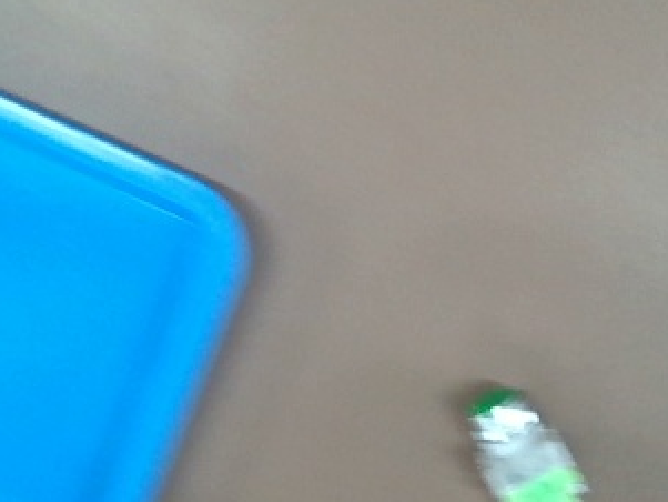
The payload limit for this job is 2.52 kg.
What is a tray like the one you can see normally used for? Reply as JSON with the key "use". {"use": "holding or carrying items"}
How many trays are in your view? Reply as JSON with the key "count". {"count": 1}
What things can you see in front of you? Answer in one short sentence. I can see a blue tray and a small silver-and-green object on a brownish-grey surface.
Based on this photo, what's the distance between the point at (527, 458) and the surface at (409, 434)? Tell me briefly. My estimate is 0.063 meters.
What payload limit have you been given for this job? 2.52 kg
